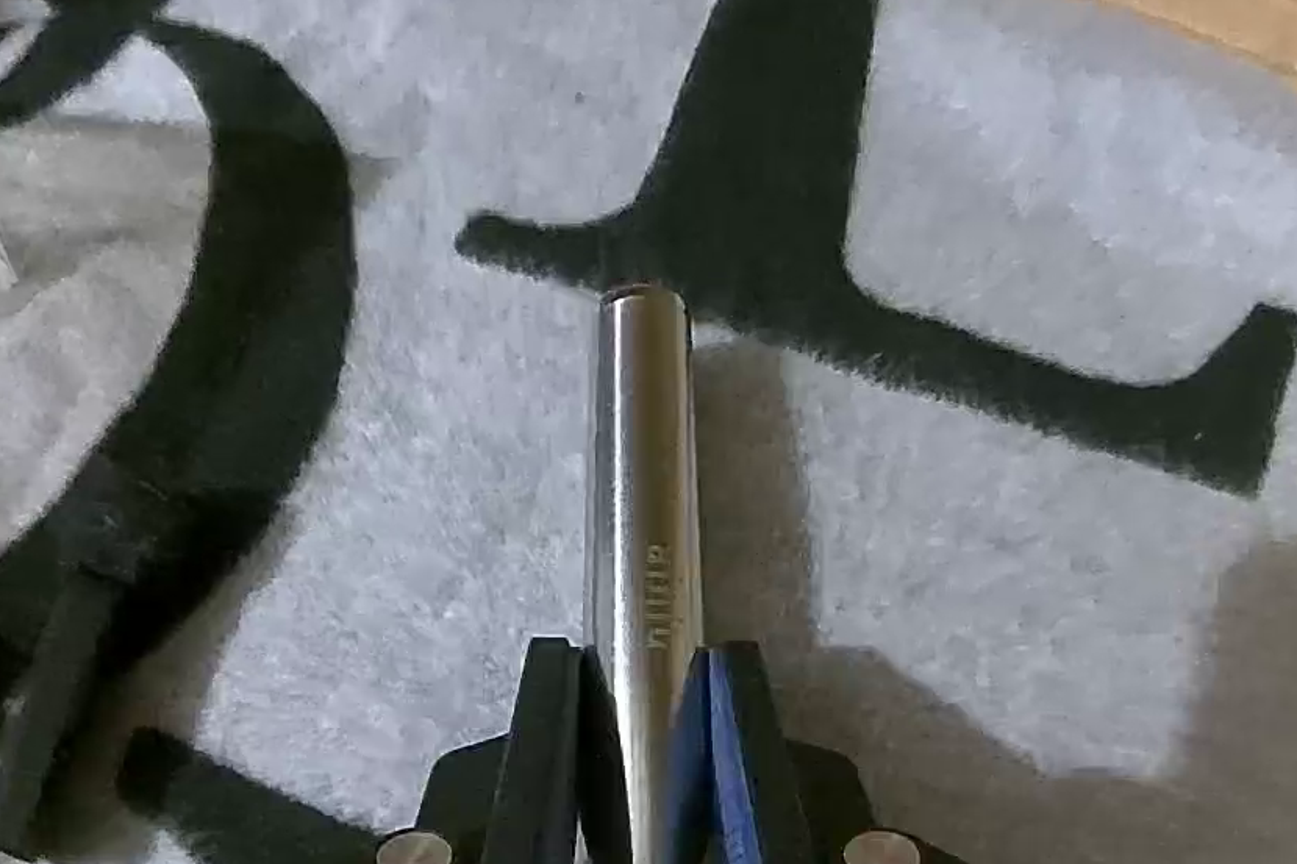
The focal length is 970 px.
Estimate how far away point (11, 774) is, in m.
0.11
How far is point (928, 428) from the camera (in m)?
0.16
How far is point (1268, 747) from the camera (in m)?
0.13
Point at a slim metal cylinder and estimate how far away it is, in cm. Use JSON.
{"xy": [644, 781], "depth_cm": 10.7}
